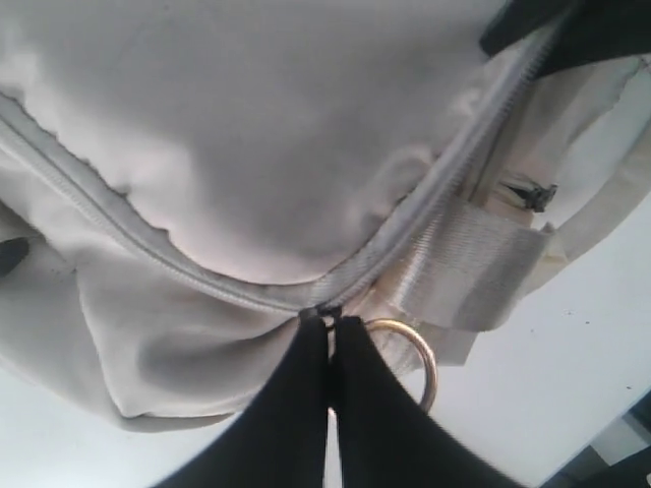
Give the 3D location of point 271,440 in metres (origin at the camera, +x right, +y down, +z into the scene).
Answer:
(-0.007, 0.030, 0.069)

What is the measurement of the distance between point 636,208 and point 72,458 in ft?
1.34

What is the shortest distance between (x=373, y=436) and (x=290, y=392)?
0.02 m

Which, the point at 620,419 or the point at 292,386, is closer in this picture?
the point at 292,386

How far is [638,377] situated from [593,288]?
52 mm

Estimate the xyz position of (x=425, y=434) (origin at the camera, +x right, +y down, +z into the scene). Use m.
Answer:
(0.014, 0.030, 0.071)

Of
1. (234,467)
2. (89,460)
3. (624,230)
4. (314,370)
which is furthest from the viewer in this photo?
(89,460)

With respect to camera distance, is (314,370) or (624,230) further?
(624,230)

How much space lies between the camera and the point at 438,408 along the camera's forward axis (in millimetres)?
298

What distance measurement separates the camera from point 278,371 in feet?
0.30

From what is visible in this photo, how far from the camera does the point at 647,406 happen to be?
271 mm

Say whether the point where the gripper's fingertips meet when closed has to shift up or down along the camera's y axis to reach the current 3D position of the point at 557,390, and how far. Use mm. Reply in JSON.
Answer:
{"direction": "down", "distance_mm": 61}

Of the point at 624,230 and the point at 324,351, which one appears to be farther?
the point at 624,230

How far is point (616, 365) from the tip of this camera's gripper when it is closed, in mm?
217

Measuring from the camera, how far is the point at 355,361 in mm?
93

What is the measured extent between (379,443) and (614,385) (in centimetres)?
25.4

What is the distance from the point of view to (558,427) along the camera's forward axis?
0.914 feet

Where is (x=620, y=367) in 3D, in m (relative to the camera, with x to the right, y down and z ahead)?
(0.157, 0.077, 0.266)

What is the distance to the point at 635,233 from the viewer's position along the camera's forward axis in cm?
25.8

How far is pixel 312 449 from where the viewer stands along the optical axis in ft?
0.22

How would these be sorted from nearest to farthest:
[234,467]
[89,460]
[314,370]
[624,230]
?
[234,467]
[314,370]
[624,230]
[89,460]

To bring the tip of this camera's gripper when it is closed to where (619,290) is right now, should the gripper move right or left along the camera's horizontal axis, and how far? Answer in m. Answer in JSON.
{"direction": "right", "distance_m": 0.152}

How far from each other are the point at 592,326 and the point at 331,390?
0.733 feet

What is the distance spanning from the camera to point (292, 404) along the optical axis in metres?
0.08

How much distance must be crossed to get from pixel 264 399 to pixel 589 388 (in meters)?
0.25

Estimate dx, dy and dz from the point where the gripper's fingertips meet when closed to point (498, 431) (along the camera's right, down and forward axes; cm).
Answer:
(9.9, 8.8, 16.9)

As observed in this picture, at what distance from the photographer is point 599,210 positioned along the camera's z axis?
26.0cm
